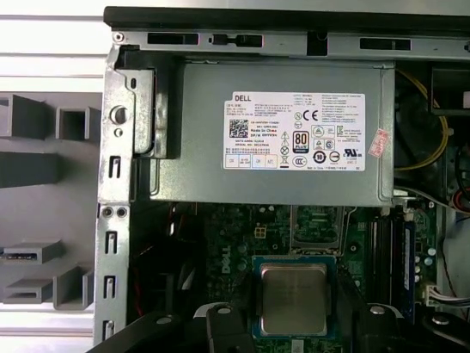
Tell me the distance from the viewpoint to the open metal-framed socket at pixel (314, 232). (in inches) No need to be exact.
13 in.

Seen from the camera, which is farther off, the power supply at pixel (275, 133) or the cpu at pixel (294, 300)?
The power supply.

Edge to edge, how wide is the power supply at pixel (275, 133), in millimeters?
77 mm.

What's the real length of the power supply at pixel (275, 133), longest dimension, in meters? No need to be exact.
0.12 m.

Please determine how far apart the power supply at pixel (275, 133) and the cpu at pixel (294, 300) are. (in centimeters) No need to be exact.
8 cm.

